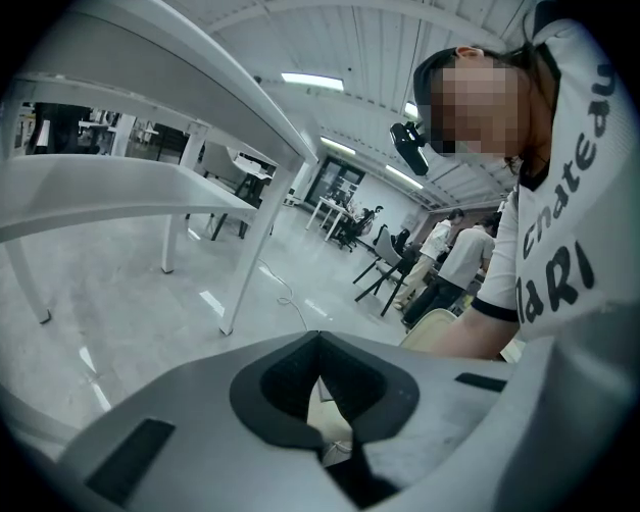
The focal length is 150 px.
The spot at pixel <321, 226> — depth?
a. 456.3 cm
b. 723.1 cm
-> a. 456.3 cm
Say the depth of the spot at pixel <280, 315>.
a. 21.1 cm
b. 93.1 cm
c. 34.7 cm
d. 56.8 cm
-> b. 93.1 cm
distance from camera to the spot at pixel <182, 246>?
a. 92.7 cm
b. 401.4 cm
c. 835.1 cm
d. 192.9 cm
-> a. 92.7 cm
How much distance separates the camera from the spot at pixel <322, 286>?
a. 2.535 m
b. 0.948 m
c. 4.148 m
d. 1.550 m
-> d. 1.550 m
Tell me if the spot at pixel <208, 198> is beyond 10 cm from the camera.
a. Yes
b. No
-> a. Yes
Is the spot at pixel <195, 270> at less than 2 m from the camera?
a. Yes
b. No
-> a. Yes
